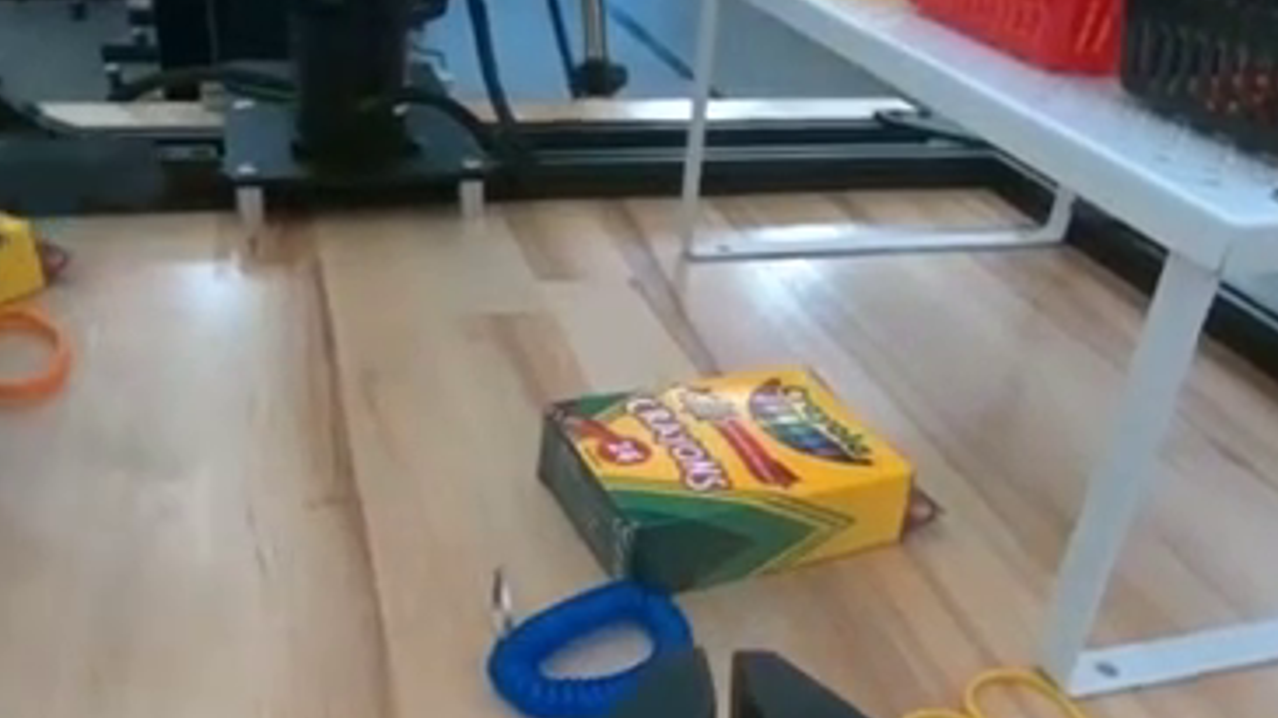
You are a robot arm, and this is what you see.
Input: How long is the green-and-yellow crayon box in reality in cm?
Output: 10.6 cm
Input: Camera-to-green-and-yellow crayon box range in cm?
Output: 33.8 cm
